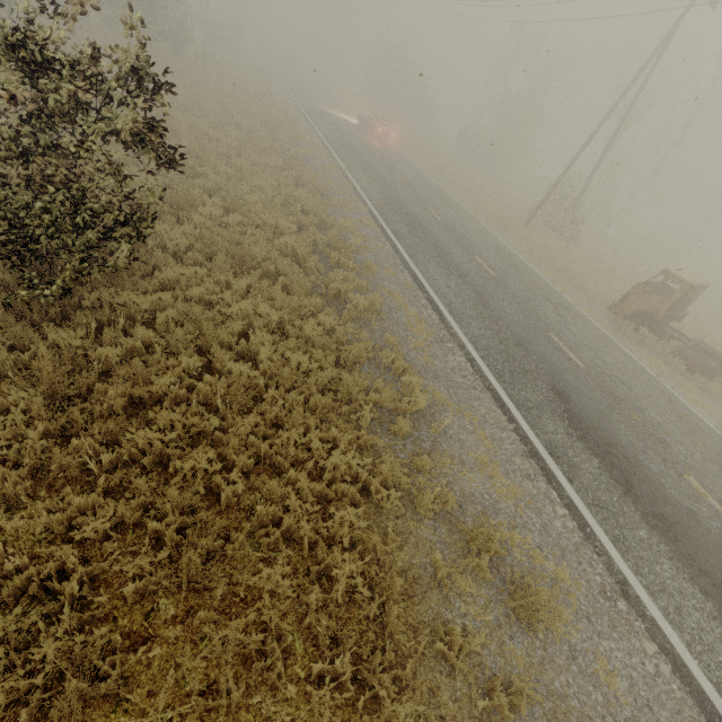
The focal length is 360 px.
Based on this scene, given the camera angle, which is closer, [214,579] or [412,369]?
[214,579]

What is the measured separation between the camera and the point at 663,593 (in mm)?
5676

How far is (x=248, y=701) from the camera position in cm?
354

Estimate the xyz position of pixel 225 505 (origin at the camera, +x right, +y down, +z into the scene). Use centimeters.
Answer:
(-185, 198, 492)

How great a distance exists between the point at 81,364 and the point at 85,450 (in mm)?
1730

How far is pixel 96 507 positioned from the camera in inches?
167

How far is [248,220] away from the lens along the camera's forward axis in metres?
10.9

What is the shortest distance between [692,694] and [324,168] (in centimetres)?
2047

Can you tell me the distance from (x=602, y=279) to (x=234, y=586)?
21.4 meters

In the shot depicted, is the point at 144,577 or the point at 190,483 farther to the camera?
the point at 190,483

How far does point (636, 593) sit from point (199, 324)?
8429 mm

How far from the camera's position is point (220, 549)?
454 cm

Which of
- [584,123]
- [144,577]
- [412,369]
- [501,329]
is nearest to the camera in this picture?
[144,577]

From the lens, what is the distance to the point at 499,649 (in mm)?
4527

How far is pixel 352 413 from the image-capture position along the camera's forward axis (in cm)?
681

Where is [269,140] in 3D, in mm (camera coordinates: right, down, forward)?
(-4453, -10682, 17484)

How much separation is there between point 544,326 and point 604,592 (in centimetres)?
800

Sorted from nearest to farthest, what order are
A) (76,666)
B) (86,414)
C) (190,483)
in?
(76,666)
(190,483)
(86,414)

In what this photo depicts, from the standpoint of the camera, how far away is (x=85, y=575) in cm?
370

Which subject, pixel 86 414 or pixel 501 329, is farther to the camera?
pixel 501 329

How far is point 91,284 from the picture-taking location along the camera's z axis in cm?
688

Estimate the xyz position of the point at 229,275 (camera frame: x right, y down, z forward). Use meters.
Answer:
(-3.09, -2.01, 8.50)

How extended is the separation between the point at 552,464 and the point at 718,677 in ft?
11.0
